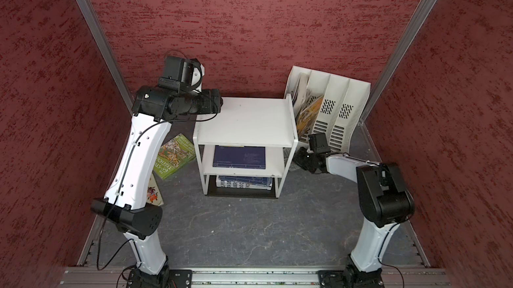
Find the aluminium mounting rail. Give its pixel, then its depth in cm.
(206, 283), 76.7 cm
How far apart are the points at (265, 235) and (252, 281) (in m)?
0.15
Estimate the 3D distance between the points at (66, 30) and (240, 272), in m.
0.98
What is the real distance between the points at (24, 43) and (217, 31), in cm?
59.1
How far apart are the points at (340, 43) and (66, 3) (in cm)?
99.6
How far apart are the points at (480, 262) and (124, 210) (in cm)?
94.1
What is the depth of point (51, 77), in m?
0.71
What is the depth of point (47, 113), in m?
0.69
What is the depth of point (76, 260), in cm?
84.0
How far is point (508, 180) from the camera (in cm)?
59.7
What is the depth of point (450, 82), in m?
0.76
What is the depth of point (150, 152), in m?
0.46
